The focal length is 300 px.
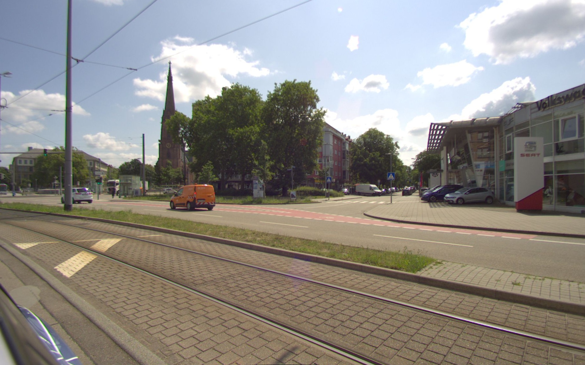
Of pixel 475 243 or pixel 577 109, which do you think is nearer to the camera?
pixel 475 243

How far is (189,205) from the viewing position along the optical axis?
20756mm

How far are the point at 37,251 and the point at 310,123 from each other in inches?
1723

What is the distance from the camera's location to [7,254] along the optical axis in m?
6.86

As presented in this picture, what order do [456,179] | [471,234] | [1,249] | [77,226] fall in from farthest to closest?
[456,179], [77,226], [471,234], [1,249]

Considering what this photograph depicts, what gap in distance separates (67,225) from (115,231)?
4224 mm

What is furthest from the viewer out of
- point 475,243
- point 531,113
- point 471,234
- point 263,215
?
point 531,113

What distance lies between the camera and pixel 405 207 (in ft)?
82.7

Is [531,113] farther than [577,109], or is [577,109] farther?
[531,113]

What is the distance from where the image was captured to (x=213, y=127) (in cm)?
4983

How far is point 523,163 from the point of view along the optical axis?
1926cm

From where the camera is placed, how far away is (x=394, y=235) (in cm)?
1032

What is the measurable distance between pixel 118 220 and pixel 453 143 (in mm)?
38058

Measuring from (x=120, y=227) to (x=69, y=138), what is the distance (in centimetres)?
1003

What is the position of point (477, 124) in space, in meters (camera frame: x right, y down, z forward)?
(17.08, -5.00, 27.34)

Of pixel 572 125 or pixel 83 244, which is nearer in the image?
pixel 83 244

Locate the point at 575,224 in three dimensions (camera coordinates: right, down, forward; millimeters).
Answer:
(11651, 1705, 12309)

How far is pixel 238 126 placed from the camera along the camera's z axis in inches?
2001

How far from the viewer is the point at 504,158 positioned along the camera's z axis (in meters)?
25.7

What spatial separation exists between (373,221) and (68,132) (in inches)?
725

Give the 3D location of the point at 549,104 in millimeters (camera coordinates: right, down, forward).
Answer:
(16722, -4782, 19452)

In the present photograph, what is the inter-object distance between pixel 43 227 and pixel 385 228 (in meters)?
14.0

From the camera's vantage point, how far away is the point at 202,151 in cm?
5309
